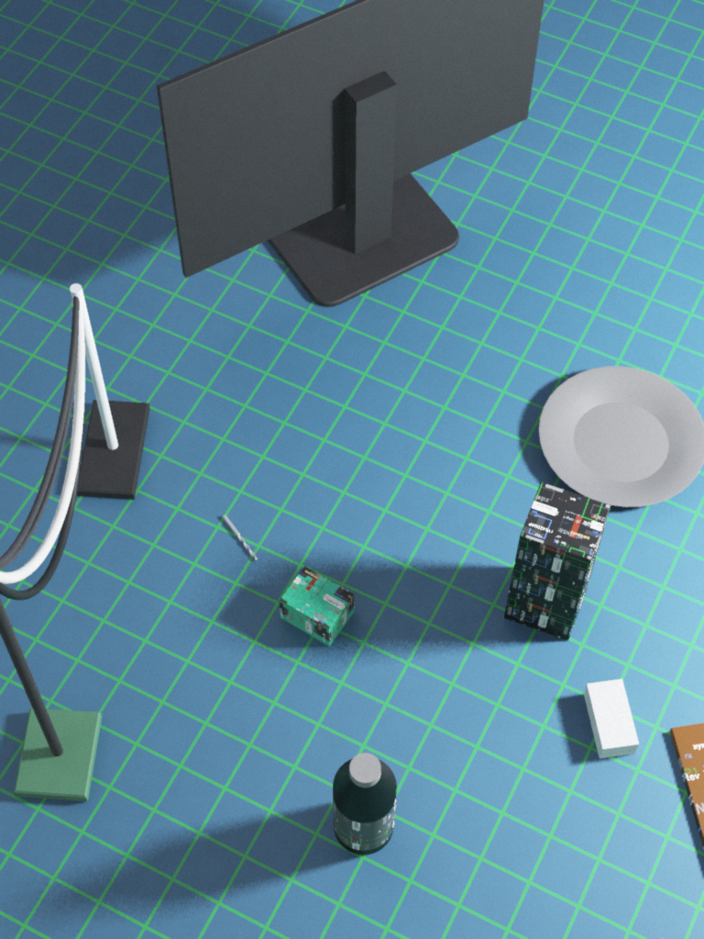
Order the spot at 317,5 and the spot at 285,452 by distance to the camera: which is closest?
the spot at 285,452
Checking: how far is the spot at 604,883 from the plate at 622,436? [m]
~0.55 meters
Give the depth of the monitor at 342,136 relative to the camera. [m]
~1.86 meters
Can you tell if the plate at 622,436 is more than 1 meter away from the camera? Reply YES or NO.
YES
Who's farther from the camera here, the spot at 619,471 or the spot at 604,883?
the spot at 619,471
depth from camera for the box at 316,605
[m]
~1.71 meters
